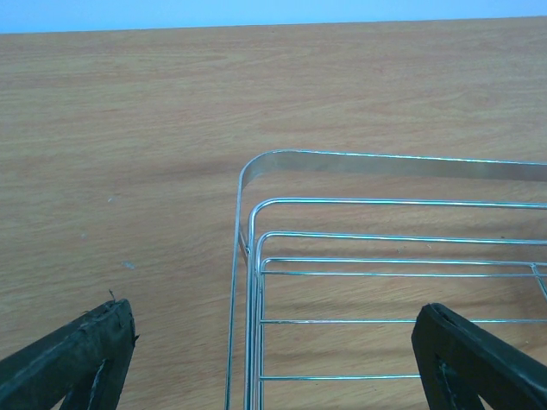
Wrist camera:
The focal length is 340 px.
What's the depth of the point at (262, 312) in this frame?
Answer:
228 millimeters
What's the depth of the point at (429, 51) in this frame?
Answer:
443 millimeters
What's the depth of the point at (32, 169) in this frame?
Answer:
273 millimeters
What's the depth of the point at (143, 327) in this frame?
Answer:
215 millimeters
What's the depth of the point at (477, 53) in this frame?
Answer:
454 millimeters
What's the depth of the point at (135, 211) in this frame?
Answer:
262 millimeters
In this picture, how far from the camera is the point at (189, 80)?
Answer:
357 millimeters
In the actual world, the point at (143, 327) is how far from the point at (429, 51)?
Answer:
464 millimeters
